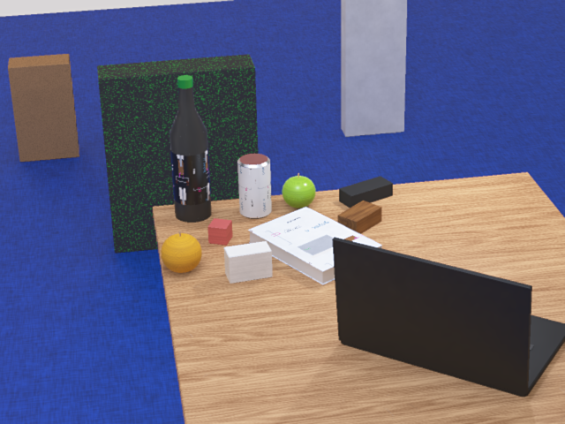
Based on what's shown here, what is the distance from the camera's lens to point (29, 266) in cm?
423.1

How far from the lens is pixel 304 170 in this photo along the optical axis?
488.3 centimetres

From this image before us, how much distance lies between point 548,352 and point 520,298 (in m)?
0.23

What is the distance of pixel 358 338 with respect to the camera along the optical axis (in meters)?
2.08

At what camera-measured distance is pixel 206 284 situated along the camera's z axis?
230.0 cm

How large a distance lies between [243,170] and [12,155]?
2791 millimetres

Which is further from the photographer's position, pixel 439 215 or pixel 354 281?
pixel 439 215

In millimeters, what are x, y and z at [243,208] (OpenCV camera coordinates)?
(-81, -8, 2533)

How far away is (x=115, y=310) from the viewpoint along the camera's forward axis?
12.984ft

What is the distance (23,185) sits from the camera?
4.82 metres

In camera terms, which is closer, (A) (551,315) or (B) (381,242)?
(A) (551,315)

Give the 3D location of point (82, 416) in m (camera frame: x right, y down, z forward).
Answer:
(-0.560, 0.572, 3.450)

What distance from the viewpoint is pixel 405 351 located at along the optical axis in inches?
80.20

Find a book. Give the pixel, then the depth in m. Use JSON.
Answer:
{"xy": [306, 242], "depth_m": 2.379}

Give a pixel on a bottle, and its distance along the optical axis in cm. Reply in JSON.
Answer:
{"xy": [190, 158], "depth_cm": 246.4}

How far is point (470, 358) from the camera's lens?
6.468 feet

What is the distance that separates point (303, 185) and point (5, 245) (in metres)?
2.11

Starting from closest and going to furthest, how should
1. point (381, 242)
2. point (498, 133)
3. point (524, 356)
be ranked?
point (524, 356) → point (381, 242) → point (498, 133)

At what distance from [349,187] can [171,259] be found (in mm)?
470
